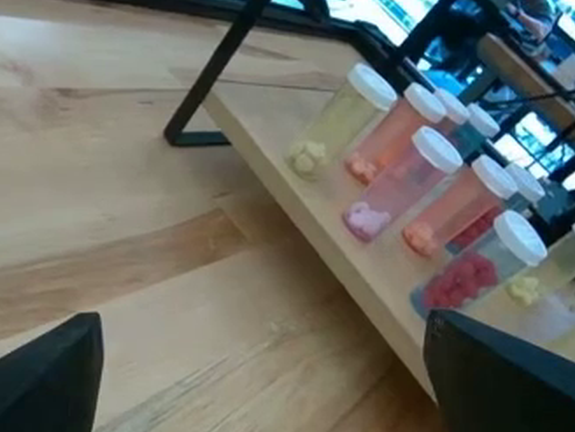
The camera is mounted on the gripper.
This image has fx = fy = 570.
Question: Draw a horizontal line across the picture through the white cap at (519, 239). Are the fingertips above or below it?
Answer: Below.

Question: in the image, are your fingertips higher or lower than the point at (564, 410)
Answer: Higher.

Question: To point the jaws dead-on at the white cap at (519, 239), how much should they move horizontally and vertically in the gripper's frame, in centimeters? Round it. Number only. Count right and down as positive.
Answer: (+13, +3)

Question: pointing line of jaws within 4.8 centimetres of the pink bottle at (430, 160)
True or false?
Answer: False.

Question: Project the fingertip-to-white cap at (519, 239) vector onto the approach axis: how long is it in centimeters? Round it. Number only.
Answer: 14

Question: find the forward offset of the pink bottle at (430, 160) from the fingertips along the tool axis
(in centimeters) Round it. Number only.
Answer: 17

